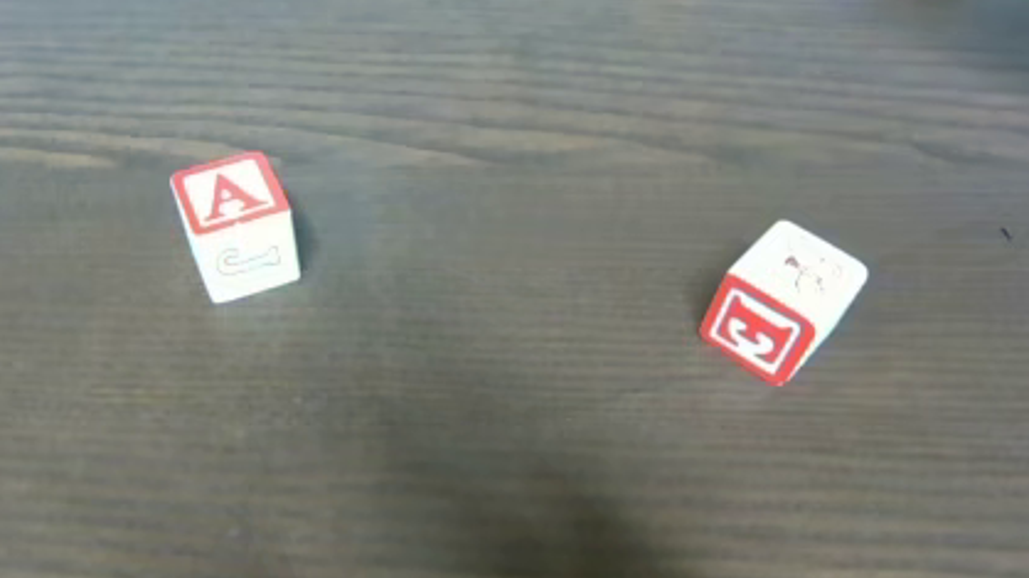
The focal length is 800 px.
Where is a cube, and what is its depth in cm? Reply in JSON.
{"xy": [791, 286], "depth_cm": 22.1}
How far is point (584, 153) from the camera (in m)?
0.296
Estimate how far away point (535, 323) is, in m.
0.251
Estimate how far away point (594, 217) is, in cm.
27.8
